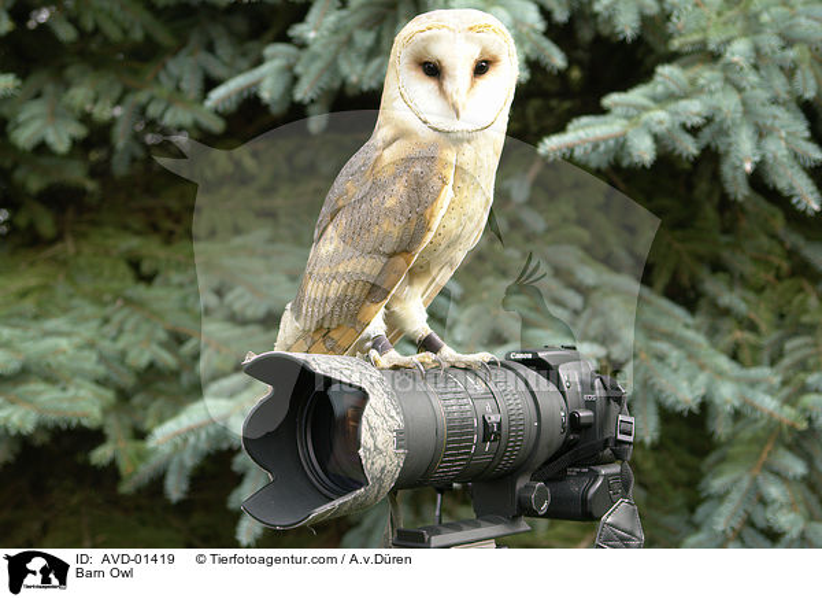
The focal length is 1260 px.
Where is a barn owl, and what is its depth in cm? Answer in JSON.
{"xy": [408, 196], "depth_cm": 106.3}
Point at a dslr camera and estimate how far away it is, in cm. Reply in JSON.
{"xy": [443, 442], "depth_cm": 101.9}
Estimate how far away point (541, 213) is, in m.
1.28
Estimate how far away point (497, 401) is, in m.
1.08
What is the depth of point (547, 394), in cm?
113.1
